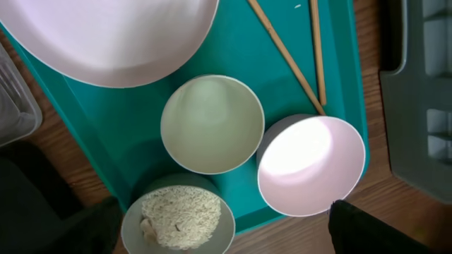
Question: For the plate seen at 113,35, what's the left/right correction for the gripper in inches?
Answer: 4.1 inches to the left

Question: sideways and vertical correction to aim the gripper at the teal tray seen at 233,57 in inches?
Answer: 0.3 inches to the right / 1.3 inches up

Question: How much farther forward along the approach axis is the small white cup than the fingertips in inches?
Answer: 6.1 inches

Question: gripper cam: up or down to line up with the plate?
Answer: Up

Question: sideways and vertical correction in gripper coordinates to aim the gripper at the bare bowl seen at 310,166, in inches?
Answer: 4.2 inches to the right / 3.9 inches down

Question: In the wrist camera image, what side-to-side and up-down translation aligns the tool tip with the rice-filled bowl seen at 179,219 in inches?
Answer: 2.2 inches to the left / 5.8 inches down

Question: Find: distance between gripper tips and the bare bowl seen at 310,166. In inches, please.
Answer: 8.8 inches

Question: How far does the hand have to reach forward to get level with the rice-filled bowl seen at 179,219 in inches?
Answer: 5.0 inches

